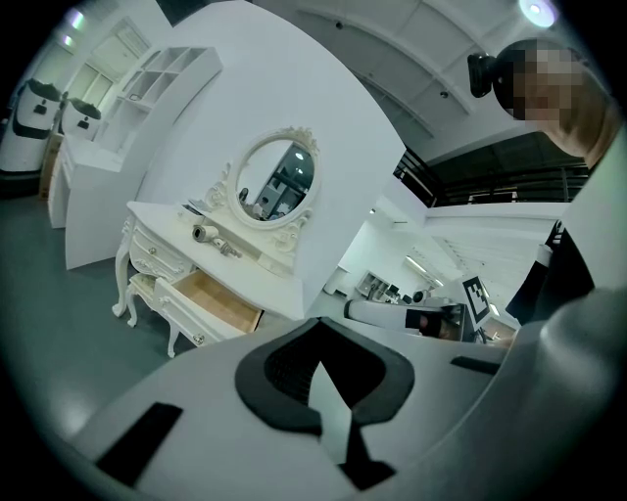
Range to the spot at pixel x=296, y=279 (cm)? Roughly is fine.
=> 92 centimetres.
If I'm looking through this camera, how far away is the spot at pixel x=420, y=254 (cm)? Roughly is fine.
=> 422 centimetres.
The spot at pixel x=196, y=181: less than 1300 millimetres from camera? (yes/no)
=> Yes.
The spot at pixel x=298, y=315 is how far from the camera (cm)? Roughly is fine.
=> 57 centimetres.
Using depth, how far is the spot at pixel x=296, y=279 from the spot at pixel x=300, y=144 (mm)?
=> 872 millimetres.
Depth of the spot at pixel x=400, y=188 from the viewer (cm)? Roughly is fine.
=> 253 centimetres.
